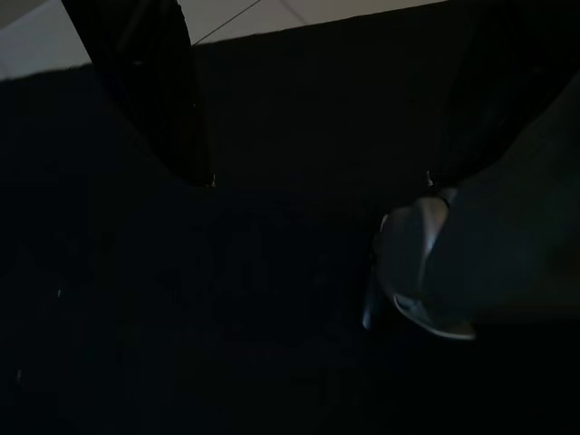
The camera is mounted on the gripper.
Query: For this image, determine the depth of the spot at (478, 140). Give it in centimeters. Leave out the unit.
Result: 8.4
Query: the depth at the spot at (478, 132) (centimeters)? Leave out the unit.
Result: 8.4
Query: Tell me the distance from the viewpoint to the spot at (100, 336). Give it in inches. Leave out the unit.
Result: 23.5
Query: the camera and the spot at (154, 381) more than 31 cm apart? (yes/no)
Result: yes
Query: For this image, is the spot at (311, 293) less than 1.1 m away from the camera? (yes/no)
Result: yes
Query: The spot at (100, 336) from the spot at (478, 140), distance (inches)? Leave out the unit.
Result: 26.0
